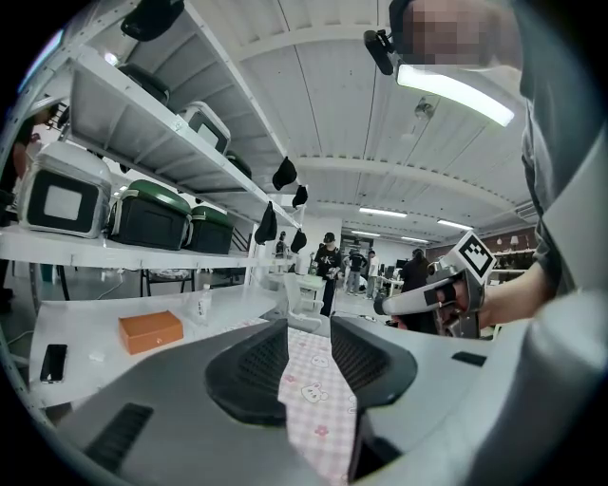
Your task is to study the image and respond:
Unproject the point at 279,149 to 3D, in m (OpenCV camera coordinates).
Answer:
(-0.200, -0.727, 0.938)

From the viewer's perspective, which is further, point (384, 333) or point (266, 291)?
point (266, 291)

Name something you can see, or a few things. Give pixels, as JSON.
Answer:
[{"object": "cloth", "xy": [318, 407]}]

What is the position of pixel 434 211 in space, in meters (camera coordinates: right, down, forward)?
(3.549, -0.989, 3.135)

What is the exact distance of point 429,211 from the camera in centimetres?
324.0

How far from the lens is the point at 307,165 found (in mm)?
2410

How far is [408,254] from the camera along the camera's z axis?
4.714 meters

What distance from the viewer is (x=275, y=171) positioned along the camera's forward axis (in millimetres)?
1284

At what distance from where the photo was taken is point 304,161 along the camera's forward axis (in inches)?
94.94

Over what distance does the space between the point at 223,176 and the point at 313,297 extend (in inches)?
68.45

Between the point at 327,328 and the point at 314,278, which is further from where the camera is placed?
the point at 314,278

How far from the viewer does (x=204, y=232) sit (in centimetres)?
64.0

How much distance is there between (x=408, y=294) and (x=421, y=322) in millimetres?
75

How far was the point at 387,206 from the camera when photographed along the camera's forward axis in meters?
3.709

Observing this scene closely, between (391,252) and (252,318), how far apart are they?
533.5 centimetres

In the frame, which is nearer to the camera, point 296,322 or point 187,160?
point 187,160

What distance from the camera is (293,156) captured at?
230.6 centimetres

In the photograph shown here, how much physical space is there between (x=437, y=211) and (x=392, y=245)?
205.6 cm
